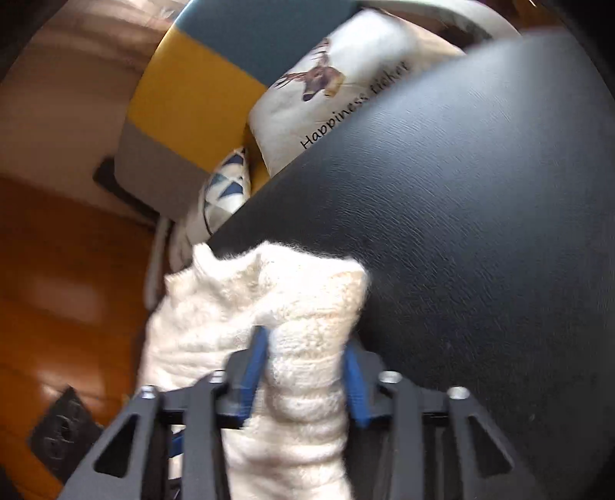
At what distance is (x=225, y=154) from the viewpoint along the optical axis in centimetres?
72.4

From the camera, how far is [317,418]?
0.094 m

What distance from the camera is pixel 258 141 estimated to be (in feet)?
1.695

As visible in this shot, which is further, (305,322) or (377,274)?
(377,274)

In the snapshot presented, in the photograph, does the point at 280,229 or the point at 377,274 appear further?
the point at 280,229

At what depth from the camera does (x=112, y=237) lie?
1159mm

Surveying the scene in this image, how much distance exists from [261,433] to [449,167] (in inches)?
7.24

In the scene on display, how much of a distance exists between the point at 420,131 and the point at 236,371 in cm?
17.2

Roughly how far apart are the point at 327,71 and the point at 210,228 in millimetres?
501

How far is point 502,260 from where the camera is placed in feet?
0.258

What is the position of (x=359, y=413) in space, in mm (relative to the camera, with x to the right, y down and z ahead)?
(19, 48, 66)

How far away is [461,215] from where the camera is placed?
9.8 centimetres

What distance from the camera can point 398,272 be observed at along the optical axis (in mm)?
118

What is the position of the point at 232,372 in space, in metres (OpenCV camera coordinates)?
(-0.028, 0.041, 0.085)

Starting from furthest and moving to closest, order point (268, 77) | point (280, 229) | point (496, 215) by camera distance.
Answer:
1. point (268, 77)
2. point (280, 229)
3. point (496, 215)

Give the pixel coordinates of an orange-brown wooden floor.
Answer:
[57, 270]

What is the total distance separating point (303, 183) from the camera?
0.646 feet

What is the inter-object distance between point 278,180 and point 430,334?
19.7cm
